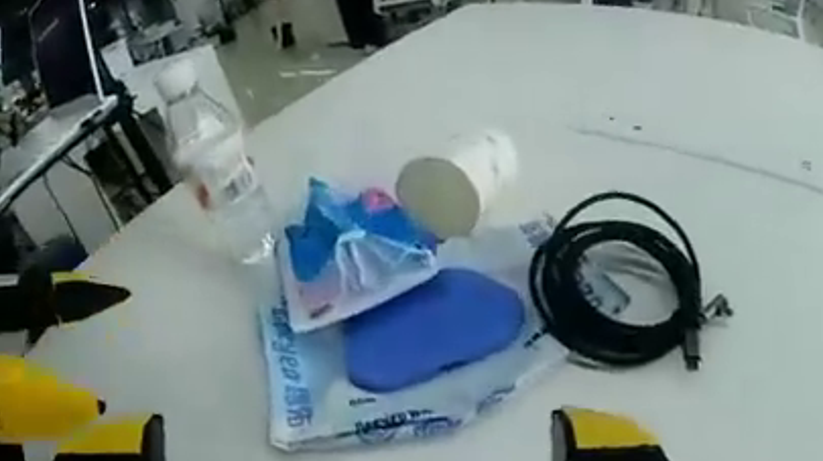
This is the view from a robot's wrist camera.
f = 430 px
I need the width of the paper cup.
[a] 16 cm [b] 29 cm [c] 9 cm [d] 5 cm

[d]

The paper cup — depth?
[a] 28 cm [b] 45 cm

[a]

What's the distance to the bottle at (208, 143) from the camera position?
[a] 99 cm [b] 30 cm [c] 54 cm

[b]

